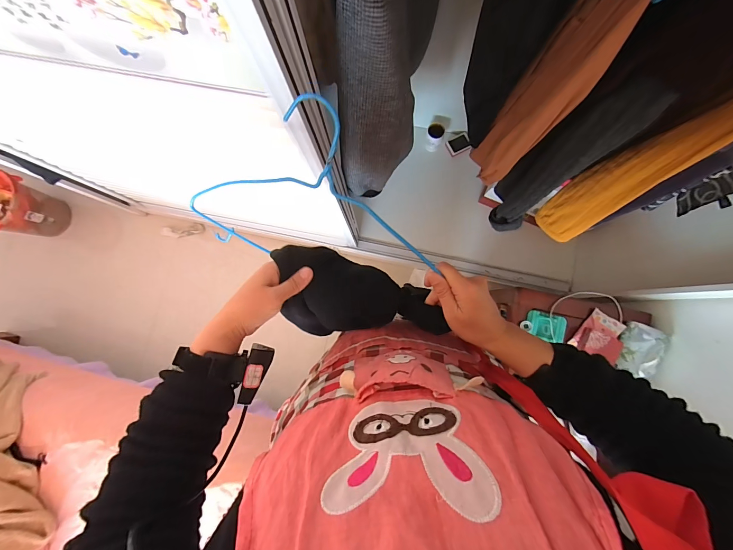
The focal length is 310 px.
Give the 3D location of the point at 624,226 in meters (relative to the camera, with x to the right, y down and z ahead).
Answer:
(0.971, -0.182, 1.178)

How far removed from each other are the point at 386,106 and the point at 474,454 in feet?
1.539

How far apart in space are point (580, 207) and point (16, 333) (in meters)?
2.429

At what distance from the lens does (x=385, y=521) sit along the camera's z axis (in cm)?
20.1

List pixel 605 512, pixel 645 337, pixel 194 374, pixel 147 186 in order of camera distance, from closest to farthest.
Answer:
pixel 605 512 < pixel 194 374 < pixel 645 337 < pixel 147 186

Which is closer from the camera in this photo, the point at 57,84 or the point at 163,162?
the point at 57,84

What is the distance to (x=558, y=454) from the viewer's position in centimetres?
23.7

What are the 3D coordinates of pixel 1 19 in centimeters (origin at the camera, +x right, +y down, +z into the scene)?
(-40.1, -28.0, 34.4)

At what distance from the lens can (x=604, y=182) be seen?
2.040ft

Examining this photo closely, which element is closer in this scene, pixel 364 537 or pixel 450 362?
pixel 364 537

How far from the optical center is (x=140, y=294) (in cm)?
146.2

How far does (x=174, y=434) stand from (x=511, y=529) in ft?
1.001

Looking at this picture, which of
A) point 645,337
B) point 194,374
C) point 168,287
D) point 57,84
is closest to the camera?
point 194,374

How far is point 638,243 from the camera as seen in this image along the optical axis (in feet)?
3.910

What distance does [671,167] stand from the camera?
49.9 centimetres

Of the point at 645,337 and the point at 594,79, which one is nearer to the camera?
the point at 594,79

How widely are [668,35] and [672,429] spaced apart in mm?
424

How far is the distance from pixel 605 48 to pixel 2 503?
1.594m

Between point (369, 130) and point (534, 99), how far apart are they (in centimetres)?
27.9

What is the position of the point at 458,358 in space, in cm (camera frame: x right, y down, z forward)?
(12.9, 11.8, 44.0)

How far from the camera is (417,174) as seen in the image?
1439mm

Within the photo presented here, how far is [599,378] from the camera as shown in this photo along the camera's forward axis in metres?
0.342

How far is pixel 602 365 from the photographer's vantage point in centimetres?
35.7
